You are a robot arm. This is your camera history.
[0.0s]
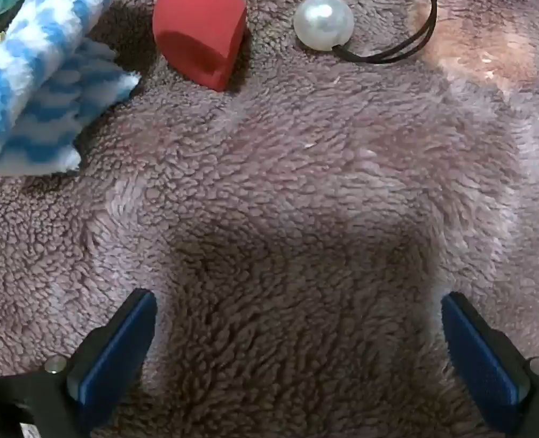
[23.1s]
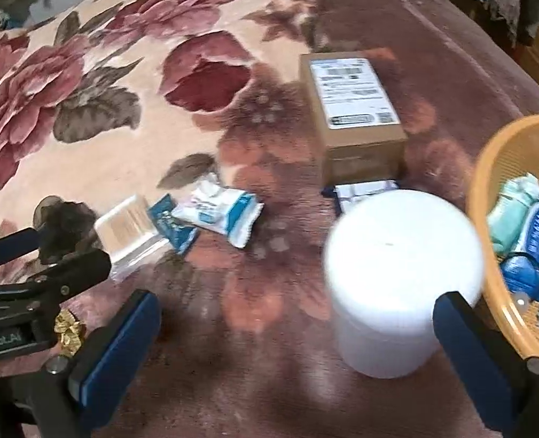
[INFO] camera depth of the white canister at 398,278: 166mm
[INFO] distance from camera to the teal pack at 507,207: 245mm
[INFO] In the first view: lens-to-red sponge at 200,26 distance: 95mm
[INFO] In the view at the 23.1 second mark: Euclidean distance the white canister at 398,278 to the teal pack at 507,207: 173mm
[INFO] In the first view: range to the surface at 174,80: 112mm
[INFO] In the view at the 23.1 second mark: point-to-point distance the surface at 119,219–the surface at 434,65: 497mm
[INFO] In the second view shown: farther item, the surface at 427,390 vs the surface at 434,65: the surface at 434,65
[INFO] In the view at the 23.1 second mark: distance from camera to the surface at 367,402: 247mm
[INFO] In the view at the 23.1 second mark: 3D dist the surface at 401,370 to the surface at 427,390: 44mm
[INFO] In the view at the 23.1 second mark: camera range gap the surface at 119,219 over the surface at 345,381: 114mm
